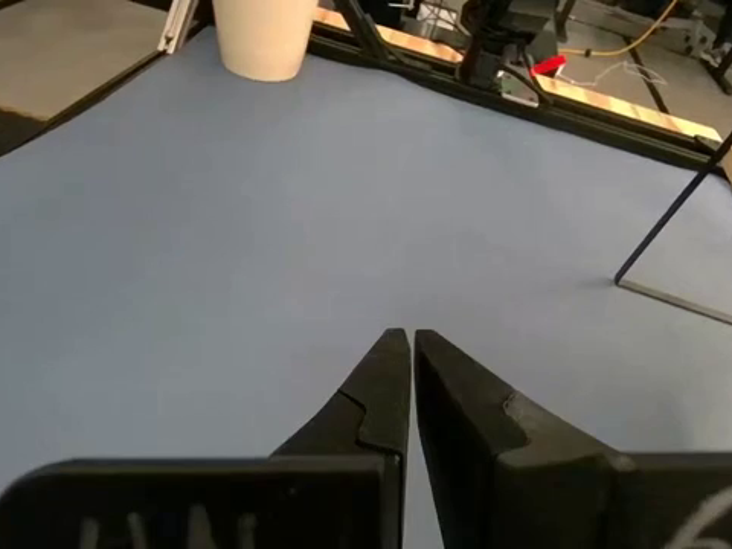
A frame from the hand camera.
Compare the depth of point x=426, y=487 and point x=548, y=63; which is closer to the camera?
point x=426, y=487
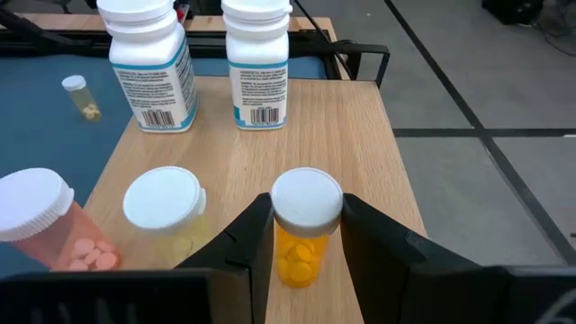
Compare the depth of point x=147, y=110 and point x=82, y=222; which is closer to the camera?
point x=82, y=222
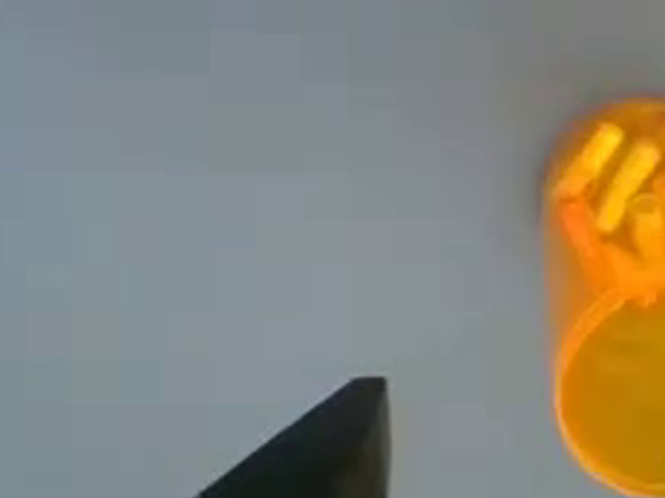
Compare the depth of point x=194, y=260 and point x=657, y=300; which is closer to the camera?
point x=657, y=300
